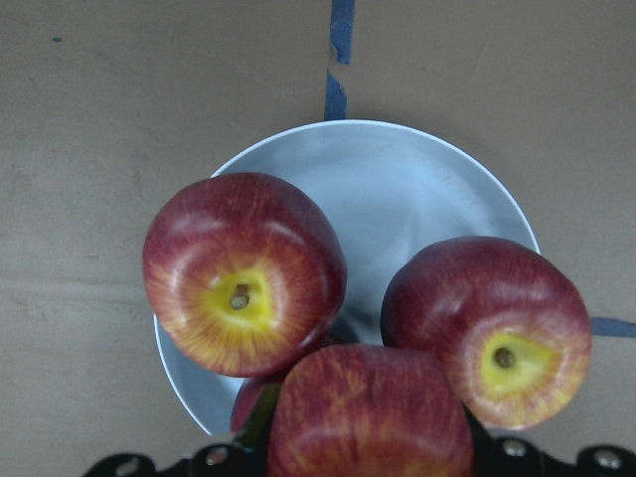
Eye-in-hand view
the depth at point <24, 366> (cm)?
roughly 24.3 centimetres
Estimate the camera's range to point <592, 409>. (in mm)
roughly 253 millimetres
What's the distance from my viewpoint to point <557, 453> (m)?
roughly 0.261 metres
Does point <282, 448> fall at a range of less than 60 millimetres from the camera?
no
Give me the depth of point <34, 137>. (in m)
roughly 0.215 metres
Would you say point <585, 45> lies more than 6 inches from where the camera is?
yes
